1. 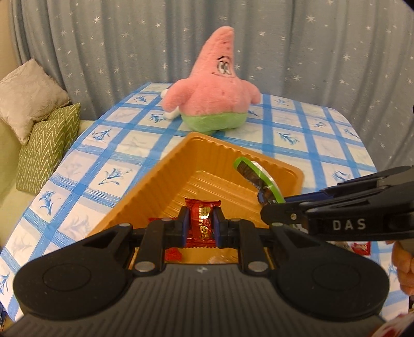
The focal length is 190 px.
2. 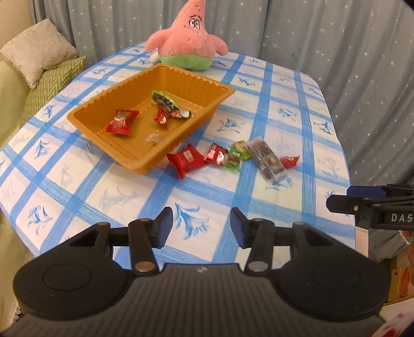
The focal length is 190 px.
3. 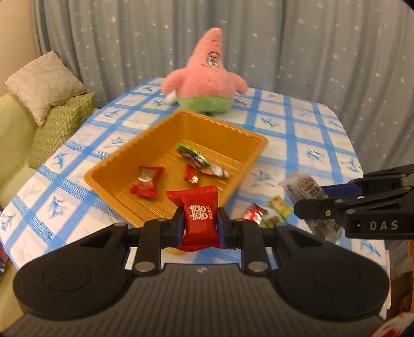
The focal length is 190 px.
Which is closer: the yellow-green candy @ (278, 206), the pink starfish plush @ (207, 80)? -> The yellow-green candy.
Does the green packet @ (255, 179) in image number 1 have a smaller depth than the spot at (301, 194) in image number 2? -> Yes.
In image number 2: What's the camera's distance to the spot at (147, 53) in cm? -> 63.9cm.
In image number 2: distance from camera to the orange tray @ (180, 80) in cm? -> 42.5cm.
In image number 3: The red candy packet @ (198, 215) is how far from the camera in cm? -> 14.0cm.
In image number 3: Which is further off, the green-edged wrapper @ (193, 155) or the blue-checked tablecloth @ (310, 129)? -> The blue-checked tablecloth.
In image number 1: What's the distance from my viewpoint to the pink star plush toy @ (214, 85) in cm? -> 36.6cm.
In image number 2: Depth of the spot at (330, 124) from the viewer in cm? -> 43.8cm.
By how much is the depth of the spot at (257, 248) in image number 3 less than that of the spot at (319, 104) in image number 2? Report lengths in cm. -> 43.3cm.
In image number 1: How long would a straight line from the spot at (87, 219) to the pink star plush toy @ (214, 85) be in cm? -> 35.2cm.
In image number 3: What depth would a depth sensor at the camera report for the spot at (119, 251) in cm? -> 7.2cm.
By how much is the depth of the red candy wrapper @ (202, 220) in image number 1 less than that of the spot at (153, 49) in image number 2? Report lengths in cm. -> 31.7cm.
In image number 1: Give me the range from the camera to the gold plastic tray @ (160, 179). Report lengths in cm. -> 29.3cm.
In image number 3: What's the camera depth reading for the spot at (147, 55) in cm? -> 81.2cm.
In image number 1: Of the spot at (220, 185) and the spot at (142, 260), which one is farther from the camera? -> The spot at (220, 185).
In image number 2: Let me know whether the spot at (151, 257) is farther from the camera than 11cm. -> No.
